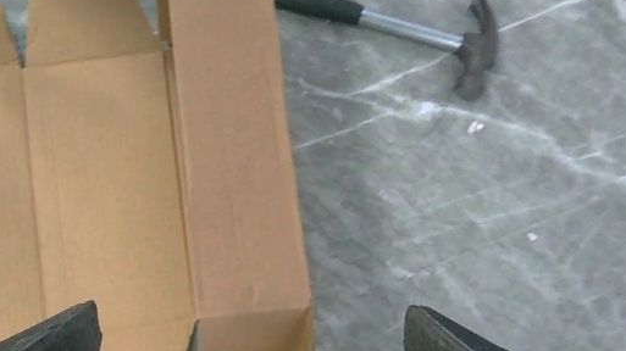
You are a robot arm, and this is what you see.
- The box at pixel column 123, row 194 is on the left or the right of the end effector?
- left
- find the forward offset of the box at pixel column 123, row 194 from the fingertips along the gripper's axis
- approximately 15.6 centimetres
